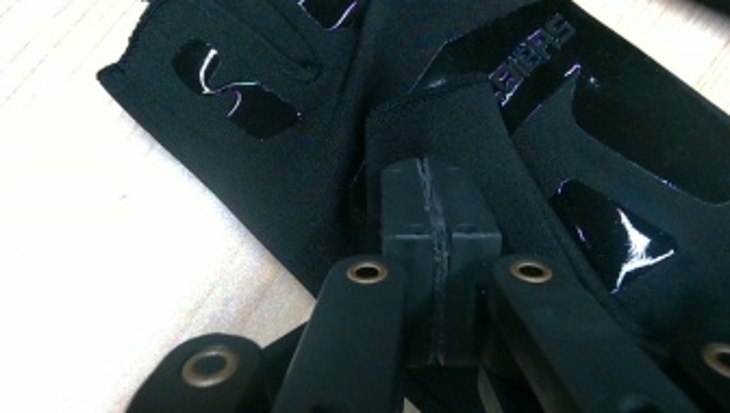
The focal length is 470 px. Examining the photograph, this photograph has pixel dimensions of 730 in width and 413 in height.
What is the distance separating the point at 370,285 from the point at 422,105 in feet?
0.177

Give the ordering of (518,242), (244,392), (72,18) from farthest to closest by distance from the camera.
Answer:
(72,18)
(518,242)
(244,392)

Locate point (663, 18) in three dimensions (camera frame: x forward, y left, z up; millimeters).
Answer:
(132, -87, 55)

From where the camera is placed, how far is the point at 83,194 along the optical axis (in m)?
0.113

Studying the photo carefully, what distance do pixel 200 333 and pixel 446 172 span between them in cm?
6.5

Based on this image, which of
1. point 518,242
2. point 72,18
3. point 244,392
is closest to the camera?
point 244,392

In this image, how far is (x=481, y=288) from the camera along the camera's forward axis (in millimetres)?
81

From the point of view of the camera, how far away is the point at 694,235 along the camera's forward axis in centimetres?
10.3

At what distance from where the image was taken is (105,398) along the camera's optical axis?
10.3 cm

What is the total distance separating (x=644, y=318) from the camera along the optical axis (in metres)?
0.099

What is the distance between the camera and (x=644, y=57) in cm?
12.5

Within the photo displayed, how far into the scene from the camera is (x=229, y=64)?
109 millimetres

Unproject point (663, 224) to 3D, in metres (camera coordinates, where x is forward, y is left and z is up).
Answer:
(0.103, -0.068, -0.004)

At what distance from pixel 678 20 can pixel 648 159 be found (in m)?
0.054

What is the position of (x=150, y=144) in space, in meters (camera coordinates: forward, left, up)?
(0.117, 0.052, 0.015)

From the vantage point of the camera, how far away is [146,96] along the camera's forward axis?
11.9 cm

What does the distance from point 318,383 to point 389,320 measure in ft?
0.048

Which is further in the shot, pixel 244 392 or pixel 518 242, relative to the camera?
pixel 518 242

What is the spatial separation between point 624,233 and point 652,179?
0.056 ft

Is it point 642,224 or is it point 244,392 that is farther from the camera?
point 642,224

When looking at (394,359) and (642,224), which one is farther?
(642,224)

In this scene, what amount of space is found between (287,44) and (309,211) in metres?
0.042

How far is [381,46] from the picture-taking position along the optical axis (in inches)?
4.51
